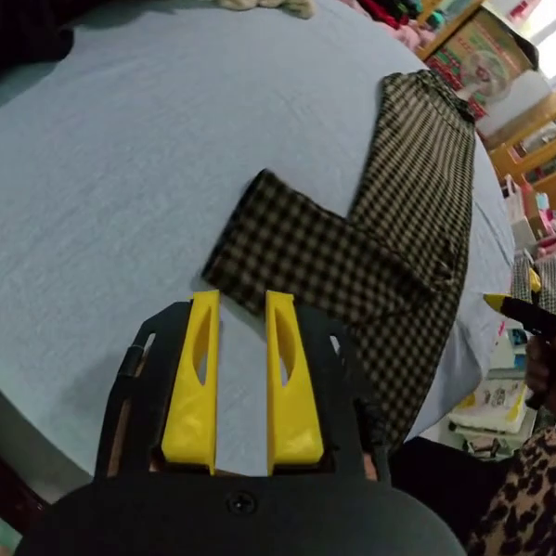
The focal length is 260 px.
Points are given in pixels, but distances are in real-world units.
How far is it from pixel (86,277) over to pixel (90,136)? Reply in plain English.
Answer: Close to 18.0 cm.
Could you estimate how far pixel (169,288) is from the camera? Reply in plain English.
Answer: Its depth is about 24.3 cm.
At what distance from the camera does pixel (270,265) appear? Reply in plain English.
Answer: Close to 28.2 cm.
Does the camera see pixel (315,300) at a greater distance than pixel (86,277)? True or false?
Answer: True.
